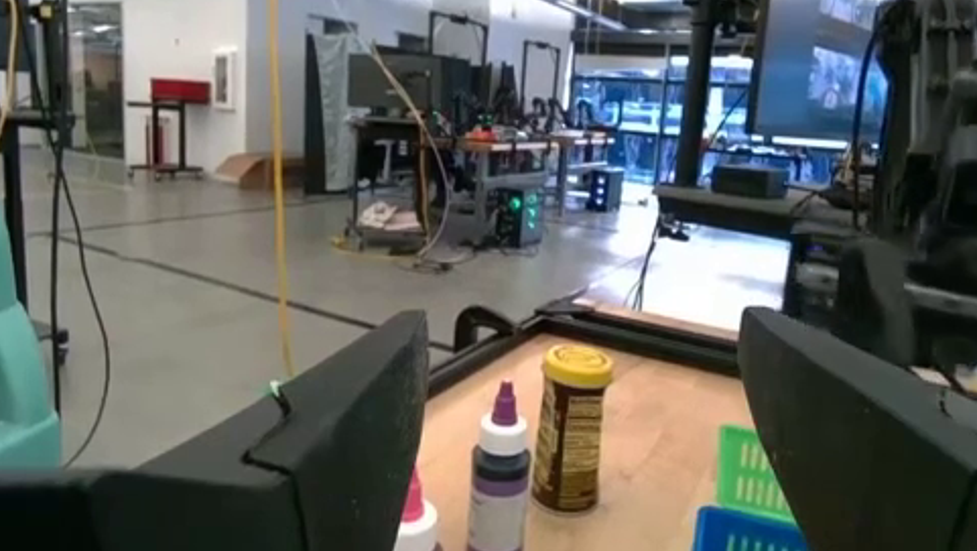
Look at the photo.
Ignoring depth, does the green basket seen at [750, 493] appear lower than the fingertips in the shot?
Yes
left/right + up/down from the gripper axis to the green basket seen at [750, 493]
Right 13.9 cm, down 25.8 cm
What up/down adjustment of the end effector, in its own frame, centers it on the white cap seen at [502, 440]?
Down 18.9 cm
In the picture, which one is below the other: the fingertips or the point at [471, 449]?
The point at [471, 449]
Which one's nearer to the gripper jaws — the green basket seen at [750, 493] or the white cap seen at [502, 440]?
The white cap
